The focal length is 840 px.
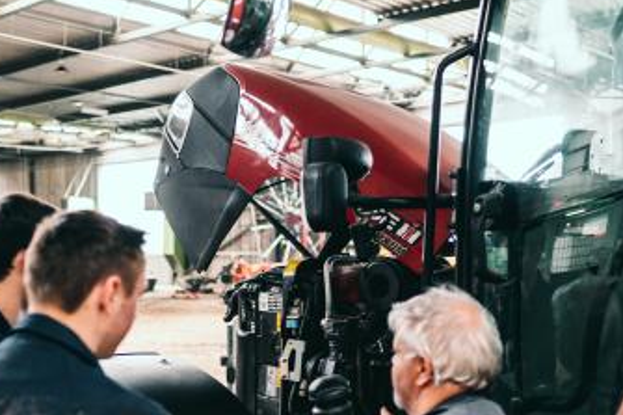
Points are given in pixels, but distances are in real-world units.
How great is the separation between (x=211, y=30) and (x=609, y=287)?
1554 centimetres

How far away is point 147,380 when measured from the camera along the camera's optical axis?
2.81 metres

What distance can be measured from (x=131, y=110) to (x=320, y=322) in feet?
74.6

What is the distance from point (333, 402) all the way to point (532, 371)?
56 cm

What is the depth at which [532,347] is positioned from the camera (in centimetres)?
224

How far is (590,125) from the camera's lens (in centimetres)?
213

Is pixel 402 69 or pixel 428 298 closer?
pixel 428 298

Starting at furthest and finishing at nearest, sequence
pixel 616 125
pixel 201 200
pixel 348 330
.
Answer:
pixel 201 200 → pixel 348 330 → pixel 616 125

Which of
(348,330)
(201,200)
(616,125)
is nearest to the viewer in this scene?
(616,125)

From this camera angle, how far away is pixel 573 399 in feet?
6.99

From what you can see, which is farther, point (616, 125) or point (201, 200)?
point (201, 200)

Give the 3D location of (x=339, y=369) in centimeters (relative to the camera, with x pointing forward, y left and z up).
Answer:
(293, -10, -57)

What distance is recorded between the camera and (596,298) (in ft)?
6.87

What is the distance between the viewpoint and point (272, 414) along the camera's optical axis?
13.0ft

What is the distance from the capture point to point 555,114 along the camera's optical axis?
86.1 inches

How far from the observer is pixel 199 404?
2.79 meters

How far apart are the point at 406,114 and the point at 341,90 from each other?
0.32 meters

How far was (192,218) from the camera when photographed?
372cm

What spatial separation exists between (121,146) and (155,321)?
16227mm

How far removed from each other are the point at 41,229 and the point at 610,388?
138cm

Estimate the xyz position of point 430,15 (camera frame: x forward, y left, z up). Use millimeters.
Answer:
(14102, -2008, 3216)

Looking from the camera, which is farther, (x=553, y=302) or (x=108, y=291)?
(x=553, y=302)

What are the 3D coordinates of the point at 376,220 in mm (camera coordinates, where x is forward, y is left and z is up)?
(3220, -252, -51)
